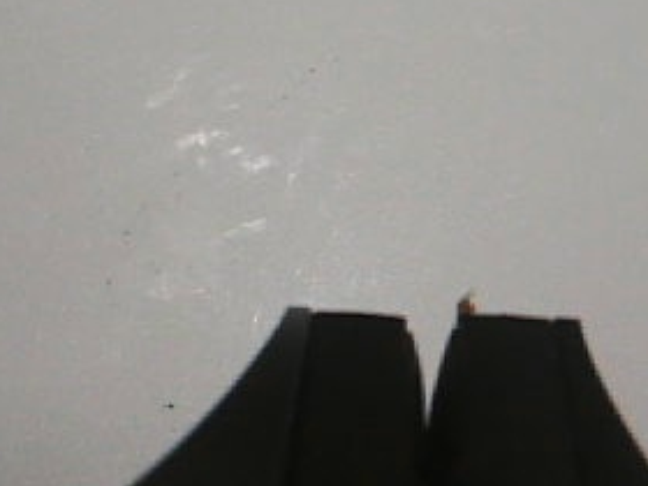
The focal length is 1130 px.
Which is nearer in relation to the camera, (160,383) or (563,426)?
(563,426)

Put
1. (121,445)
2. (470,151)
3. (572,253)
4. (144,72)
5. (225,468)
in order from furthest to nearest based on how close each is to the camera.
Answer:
1. (144,72)
2. (470,151)
3. (572,253)
4. (121,445)
5. (225,468)

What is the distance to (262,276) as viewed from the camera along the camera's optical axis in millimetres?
390

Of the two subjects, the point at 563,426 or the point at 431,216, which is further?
the point at 431,216

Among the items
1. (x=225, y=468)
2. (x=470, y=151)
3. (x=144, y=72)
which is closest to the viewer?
(x=225, y=468)

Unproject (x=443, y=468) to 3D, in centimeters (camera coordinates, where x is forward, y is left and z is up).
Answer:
(9.7, -1.0, -1.9)

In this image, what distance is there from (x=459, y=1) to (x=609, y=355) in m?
0.174

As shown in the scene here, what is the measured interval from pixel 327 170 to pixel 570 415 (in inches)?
12.57

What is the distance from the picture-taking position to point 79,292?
0.390 m

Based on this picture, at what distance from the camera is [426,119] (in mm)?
428

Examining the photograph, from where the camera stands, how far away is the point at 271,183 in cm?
41.3

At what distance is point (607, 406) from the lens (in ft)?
0.332

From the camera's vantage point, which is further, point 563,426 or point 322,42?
point 322,42

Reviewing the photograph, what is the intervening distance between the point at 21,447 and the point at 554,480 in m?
0.292

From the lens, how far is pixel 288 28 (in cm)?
45.9

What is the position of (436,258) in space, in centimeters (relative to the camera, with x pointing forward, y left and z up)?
(39.1, -3.9, -0.5)

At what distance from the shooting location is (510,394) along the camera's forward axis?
0.339 feet

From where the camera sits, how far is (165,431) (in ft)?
1.178

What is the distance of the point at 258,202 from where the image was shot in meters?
0.409

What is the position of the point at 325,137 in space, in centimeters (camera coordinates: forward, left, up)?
(42.5, 0.0, 3.9)

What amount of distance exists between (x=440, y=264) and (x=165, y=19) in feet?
0.534

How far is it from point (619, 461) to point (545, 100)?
1.152 feet

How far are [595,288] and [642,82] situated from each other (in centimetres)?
10.1
